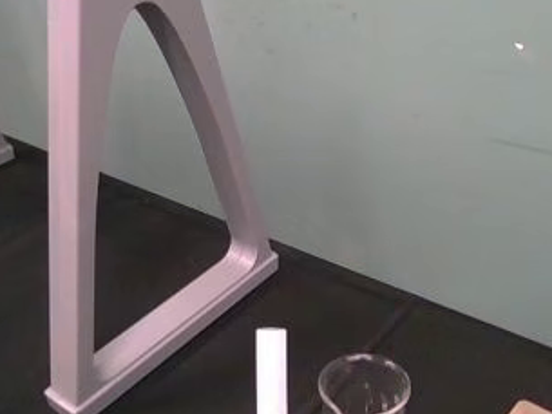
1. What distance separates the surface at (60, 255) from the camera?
32.2 cm
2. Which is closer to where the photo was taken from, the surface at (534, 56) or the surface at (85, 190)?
the surface at (85, 190)
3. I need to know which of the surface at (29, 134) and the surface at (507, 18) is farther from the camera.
the surface at (29, 134)
